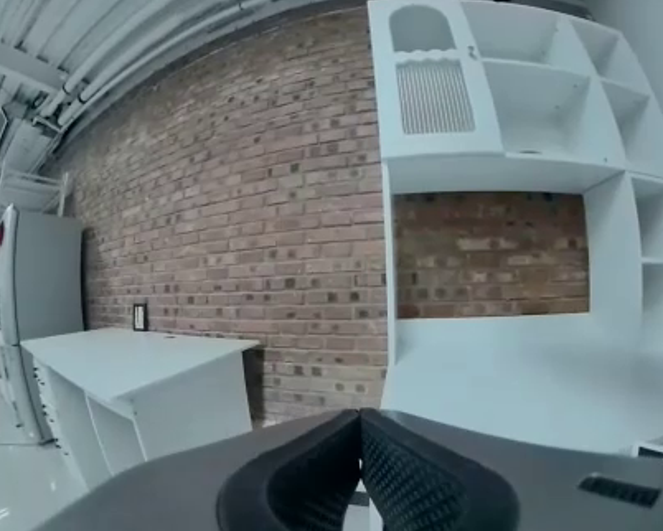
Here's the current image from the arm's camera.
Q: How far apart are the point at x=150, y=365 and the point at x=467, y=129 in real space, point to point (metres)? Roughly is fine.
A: 1.09 metres
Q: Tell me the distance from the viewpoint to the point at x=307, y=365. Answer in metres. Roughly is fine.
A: 0.94 metres
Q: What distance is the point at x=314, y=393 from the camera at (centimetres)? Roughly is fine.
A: 93 centimetres
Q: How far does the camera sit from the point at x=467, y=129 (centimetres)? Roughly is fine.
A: 53 centimetres
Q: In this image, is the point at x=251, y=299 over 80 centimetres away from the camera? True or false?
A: True
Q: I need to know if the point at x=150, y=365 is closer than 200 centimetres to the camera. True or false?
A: True
